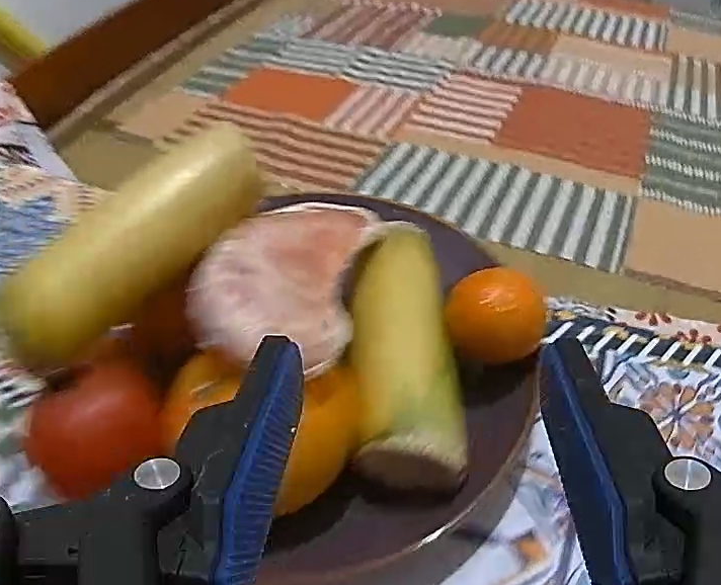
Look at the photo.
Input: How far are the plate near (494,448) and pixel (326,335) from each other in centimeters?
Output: 6.9cm
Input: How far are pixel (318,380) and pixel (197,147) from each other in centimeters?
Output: 9.0cm
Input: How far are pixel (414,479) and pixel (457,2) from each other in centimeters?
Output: 104.2cm
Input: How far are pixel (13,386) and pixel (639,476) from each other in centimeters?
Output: 27.3cm
